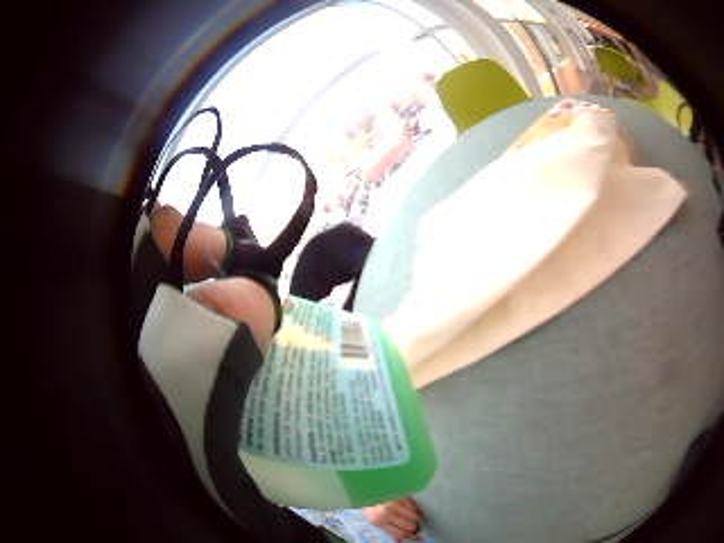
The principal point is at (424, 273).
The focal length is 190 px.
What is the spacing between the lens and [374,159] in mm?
2318

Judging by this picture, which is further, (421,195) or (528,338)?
(421,195)

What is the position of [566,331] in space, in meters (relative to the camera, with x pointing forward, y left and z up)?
(0.132, -0.131, -0.053)

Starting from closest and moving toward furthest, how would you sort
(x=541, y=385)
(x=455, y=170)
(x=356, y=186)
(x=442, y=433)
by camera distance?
(x=541, y=385), (x=442, y=433), (x=455, y=170), (x=356, y=186)

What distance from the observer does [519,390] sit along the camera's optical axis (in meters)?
0.142

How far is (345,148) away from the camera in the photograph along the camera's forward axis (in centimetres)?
215.2

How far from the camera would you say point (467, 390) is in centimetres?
17.7

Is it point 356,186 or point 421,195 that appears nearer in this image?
point 421,195

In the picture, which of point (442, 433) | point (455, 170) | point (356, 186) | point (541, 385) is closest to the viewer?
point (541, 385)

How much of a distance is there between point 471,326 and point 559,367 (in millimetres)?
103

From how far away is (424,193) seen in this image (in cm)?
38.9

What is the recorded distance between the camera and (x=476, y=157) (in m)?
0.312

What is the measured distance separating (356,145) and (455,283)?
2.955 meters

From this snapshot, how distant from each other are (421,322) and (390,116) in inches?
129.76

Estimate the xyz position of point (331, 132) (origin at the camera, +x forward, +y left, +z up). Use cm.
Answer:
(198.2, 137.7, 209.8)

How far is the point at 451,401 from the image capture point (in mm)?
184

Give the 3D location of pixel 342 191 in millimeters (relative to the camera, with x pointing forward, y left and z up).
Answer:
(2252, 1132, 1146)

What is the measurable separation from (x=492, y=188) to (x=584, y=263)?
141 mm

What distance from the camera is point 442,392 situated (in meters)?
0.198

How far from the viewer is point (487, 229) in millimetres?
198

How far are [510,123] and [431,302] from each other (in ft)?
1.301

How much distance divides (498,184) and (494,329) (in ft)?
0.567

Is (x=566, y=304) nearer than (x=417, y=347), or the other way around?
(x=566, y=304)
